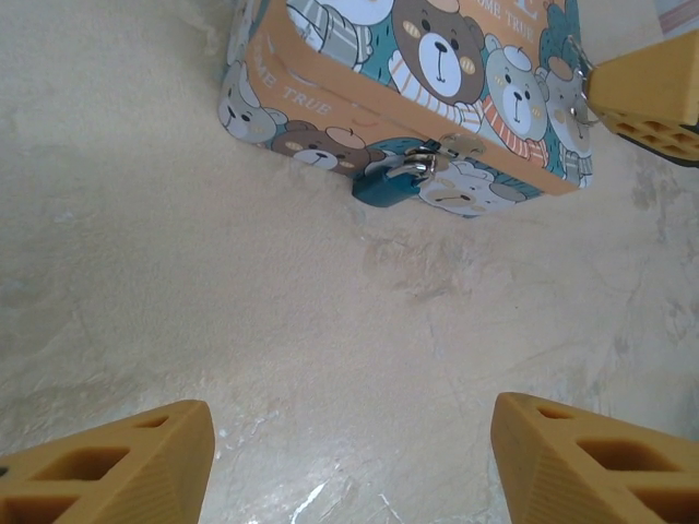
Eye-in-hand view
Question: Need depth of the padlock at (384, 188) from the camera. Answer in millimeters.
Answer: 208 mm.

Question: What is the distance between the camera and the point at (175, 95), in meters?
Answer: 0.177 m.

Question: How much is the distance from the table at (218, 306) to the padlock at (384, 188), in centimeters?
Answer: 9.6 cm.

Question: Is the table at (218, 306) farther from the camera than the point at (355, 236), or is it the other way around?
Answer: The point at (355, 236).

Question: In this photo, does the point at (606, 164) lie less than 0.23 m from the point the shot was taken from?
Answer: No.

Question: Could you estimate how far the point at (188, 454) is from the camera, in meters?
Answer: 0.082 m.

